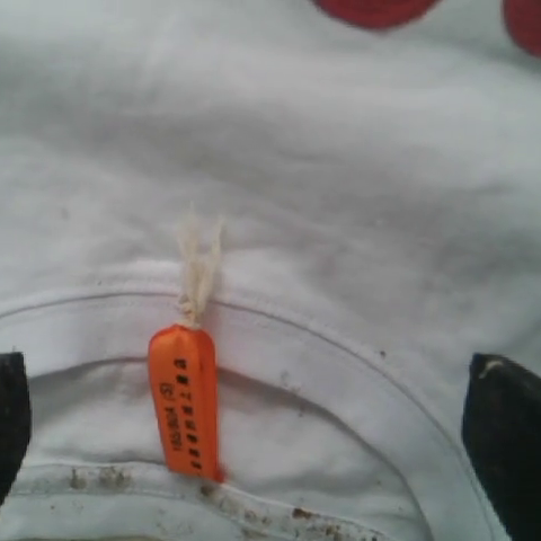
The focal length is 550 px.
[request] The white T-shirt at <406, 179> - up or down from the gripper axis in the wrist image? Tell me briefly.
[reply] Needs to go up.
[request] left or right of the gripper, the white T-shirt at <406, 179>? Tell me briefly.
[reply] I'm going with right.
[request] fingertip offset to the orange tag at <183, 360> in gripper frame? Answer in a sentence.
[reply] It needs 1.6 cm to the left, 0.1 cm up and 1.2 cm forward.
[request] how far ahead of the gripper tips is the white T-shirt at <406, 179> along its axis
Tell me briefly.
[reply] It's 3.2 cm.
